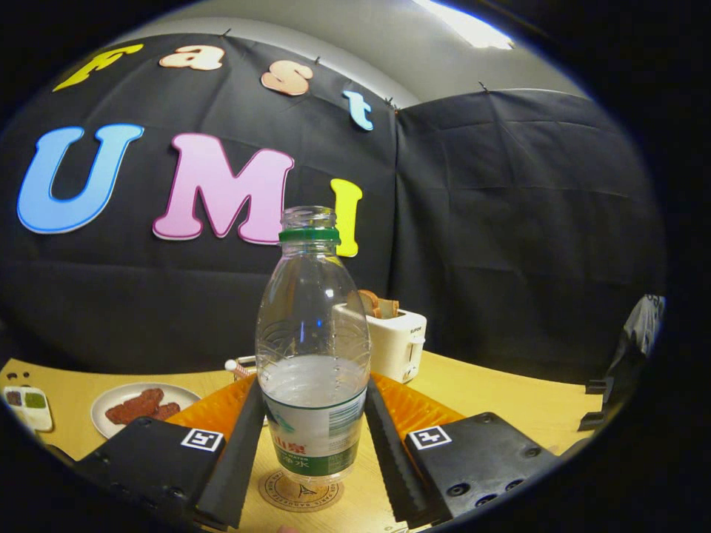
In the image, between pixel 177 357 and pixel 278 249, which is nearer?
pixel 177 357

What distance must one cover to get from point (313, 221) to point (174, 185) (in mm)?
462

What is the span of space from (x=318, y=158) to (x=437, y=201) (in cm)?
58.5

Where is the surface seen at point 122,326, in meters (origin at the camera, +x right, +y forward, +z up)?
(-0.437, 0.286, -0.130)

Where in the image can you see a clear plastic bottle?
(312,348)

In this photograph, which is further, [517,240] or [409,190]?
[409,190]

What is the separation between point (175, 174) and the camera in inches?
14.47

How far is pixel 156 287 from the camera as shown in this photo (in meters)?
0.350

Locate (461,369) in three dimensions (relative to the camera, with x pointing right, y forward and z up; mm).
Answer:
(277, 520, -289)

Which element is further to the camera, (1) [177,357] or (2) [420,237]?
(2) [420,237]

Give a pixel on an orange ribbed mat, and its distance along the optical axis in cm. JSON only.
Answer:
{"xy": [423, 407], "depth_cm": 9.4}

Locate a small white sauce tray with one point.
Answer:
[29, 405]

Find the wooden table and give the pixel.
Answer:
(504,400)

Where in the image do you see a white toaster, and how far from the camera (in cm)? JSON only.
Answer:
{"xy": [398, 342], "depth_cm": 40.8}

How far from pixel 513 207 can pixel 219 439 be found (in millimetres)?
1100

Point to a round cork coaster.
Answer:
[301, 492]

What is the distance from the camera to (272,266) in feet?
1.846

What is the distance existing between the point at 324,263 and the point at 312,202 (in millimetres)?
611

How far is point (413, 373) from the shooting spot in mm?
444

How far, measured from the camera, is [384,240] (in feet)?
3.241

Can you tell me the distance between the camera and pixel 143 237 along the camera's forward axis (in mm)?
328

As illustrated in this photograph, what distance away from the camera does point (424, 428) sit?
0.250 feet

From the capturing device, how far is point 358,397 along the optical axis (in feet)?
0.348
